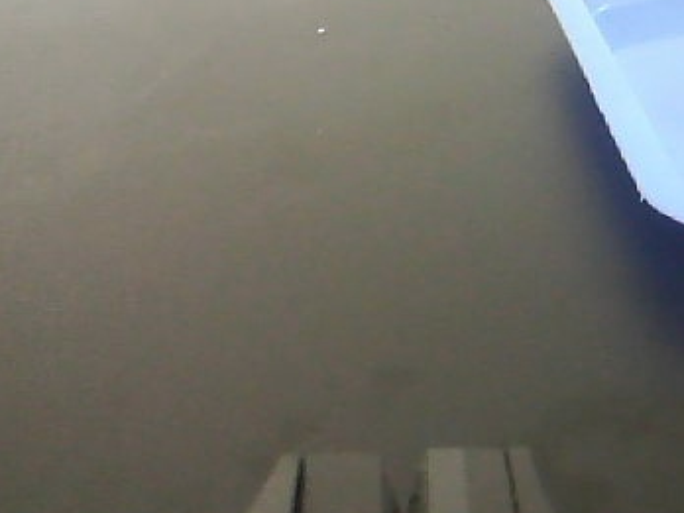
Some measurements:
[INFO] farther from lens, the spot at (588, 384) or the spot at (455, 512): the spot at (588, 384)
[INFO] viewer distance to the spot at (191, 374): 33.0 cm
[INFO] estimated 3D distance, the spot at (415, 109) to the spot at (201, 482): 21.9 cm
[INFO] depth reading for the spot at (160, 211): 42.2 cm
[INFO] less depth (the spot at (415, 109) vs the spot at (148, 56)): the spot at (415, 109)
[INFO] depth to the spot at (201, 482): 29.0 cm
